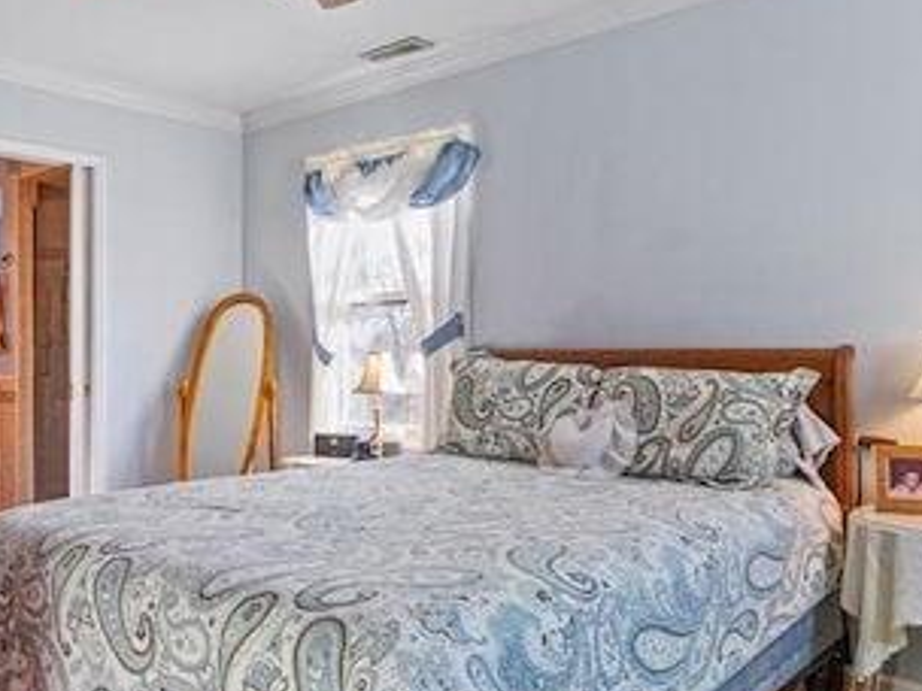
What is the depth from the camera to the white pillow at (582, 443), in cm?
307.0
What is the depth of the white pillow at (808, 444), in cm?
297.1
